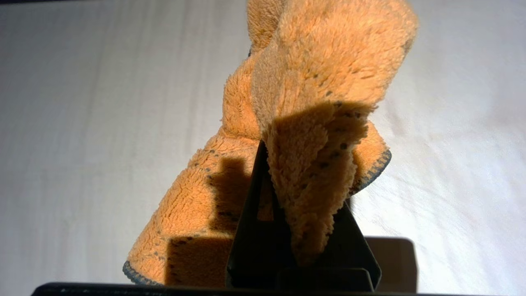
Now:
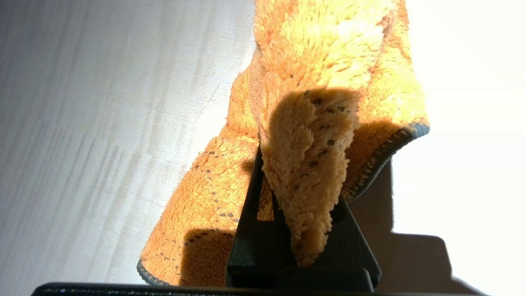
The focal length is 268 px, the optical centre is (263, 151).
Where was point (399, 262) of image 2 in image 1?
out of view
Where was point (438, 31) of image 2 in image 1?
hidden
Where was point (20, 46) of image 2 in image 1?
out of view
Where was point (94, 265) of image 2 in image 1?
out of view
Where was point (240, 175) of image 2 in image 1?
moved
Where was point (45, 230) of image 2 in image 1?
out of view
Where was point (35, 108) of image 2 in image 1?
out of view
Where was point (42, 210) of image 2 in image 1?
out of view
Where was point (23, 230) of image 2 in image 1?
out of view
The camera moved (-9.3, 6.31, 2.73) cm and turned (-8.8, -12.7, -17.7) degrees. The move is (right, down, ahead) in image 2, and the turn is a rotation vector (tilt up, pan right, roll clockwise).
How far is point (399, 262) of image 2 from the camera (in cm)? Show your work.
Match in image 1: out of view, so can't triangulate
Depth by eye ≈ 11.9 cm
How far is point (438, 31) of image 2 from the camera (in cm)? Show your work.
Match in image 1: hidden, so can't triangulate
Depth by eye ≈ 12.6 cm
